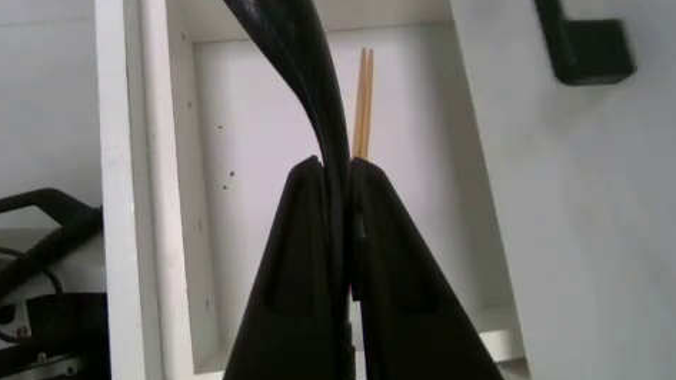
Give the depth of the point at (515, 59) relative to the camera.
0.223 m
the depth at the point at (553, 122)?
0.201 m
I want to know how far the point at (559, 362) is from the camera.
0.219 m
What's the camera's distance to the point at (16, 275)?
0.479 m
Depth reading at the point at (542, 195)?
0.215 m
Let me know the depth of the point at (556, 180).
0.204 m
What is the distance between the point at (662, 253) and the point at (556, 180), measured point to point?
0.056 m
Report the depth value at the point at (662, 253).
0.155 m
